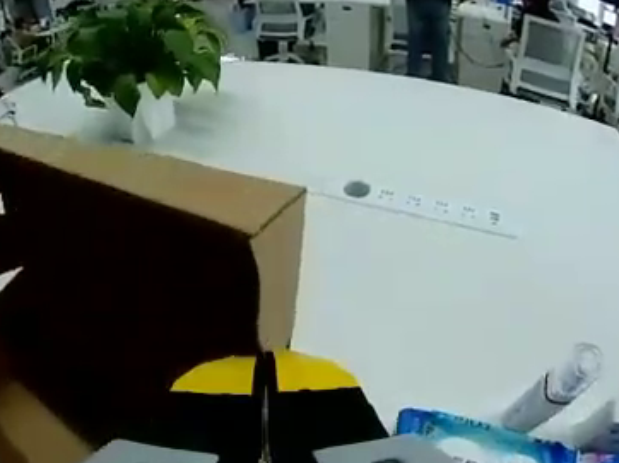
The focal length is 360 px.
The depth at the power strip at (433, 210) is 49.3 cm.
In camera coordinates, point (248, 359) has a depth of 10.5 cm.
The distance separating the power strip at (433, 210) and point (248, 359) is roughly 43.9 cm.
The distance from the camera to point (21, 443) is 21.9 cm.
The camera sees point (495, 315) at a depth of 35.7 cm.
In the real scene, point (137, 65) and point (147, 202) are separated by 57.8 cm, point to point.
